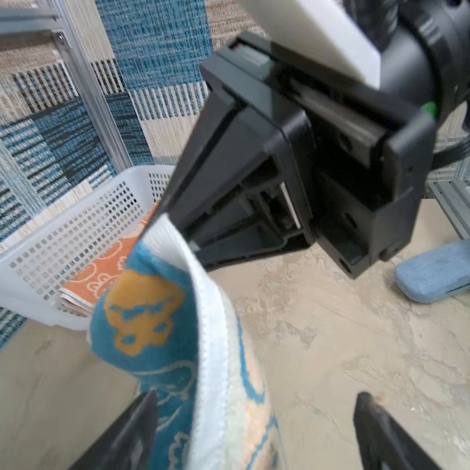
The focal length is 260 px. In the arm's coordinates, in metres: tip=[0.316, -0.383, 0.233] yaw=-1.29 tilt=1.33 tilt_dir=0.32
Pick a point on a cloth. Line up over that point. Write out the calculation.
Cloth: pixel (167, 331)
Where the gripper would land: (260, 394)
Offset right in the picture ≈ -0.043 m
Offset up in the picture ≈ 0.026 m
Picture right, in the arm's axes = (cos(yaw), sin(yaw)) = (cos(-1.29), sin(-1.29)) = (0.277, -0.961)
Picture up, in the arm's axes = (-sin(yaw), cos(yaw)) = (0.961, 0.277)
Move = offset right × picture right + offset up × picture up = -0.043 × (0.277, -0.961) + 0.026 × (0.961, 0.277) = (0.013, 0.049) m
New position = tip + move = (0.316, -0.383) + (0.013, 0.049) = (0.329, -0.334) m
Length of the move = √(0.013² + 0.049²) = 0.051 m
Lined up to begin with (within 0.02 m)? 0.051 ≥ 0.02, so no
